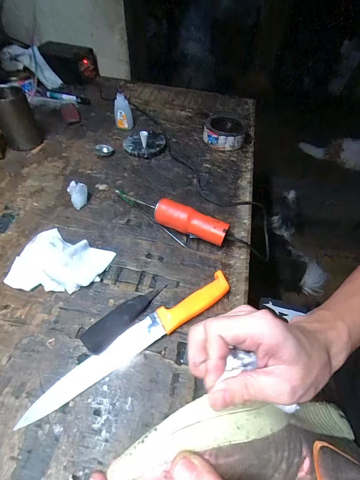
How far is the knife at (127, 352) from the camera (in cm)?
32.1
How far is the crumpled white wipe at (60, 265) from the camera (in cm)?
37.9
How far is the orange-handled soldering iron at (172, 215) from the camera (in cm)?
43.7
